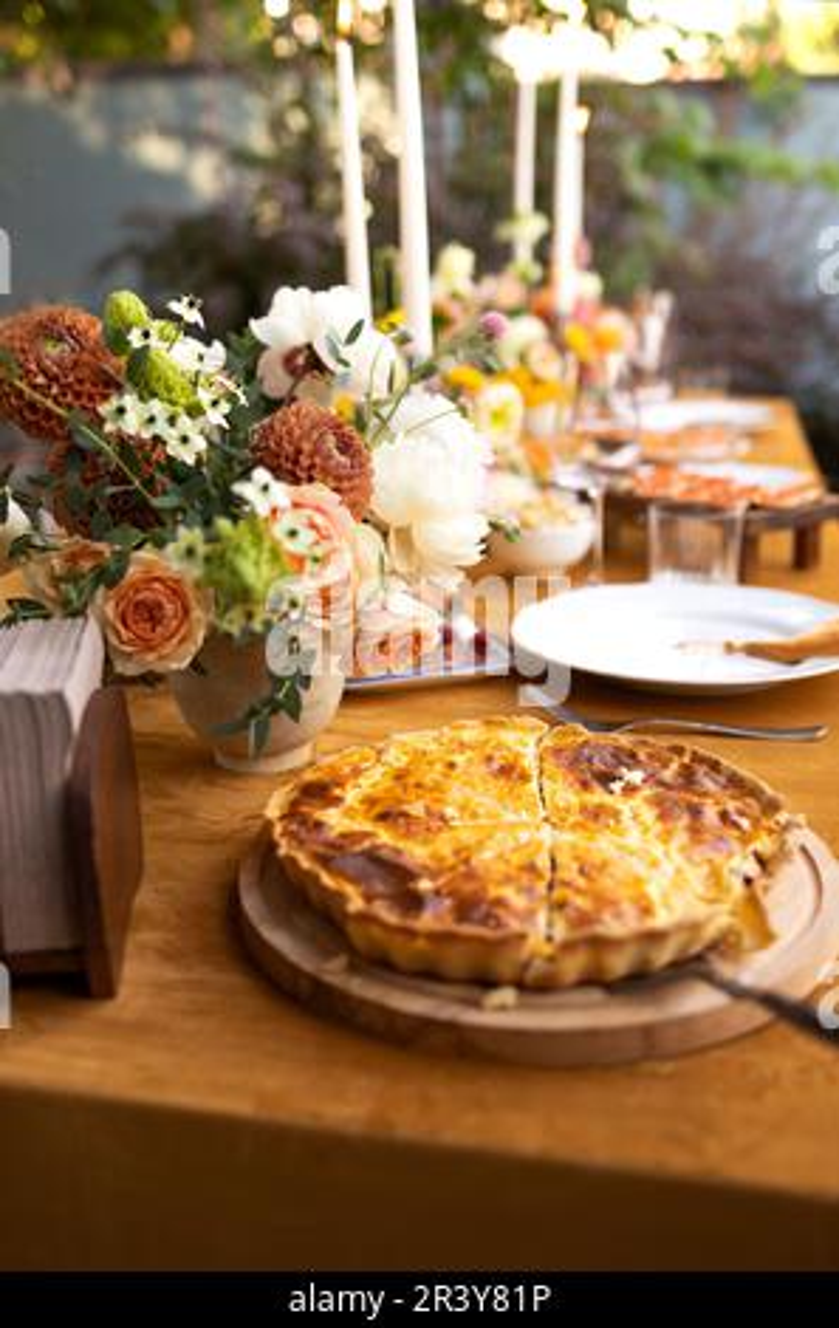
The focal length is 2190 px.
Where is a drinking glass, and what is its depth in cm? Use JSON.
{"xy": [696, 543], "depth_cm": 172.3}
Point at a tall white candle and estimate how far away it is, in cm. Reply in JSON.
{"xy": [566, 193], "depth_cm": 219.0}
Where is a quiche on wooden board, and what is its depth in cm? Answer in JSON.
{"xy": [529, 851], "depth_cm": 118.3}
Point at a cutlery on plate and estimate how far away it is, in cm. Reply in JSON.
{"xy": [693, 727], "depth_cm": 141.7}
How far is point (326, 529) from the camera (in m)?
1.244
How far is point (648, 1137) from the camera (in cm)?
107.6
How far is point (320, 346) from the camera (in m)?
1.375
